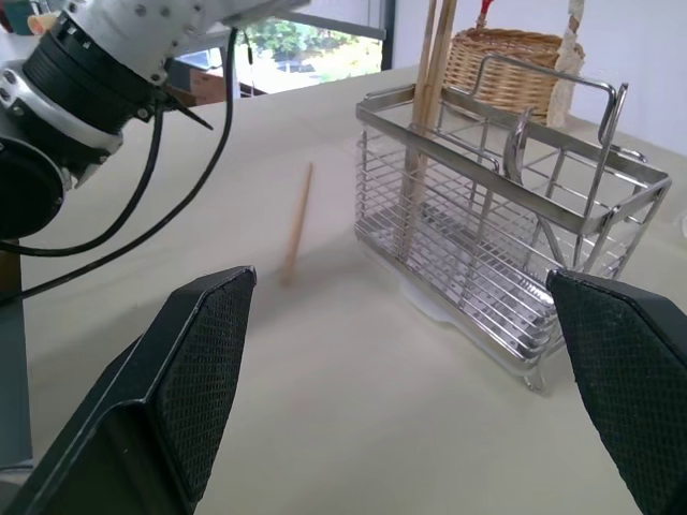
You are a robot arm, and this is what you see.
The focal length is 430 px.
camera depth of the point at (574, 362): 8.8 cm
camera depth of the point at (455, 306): 32.2 cm
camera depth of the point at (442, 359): 30.8 cm
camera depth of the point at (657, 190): 25.2 cm
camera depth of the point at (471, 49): 66.7 cm
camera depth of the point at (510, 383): 29.1 cm
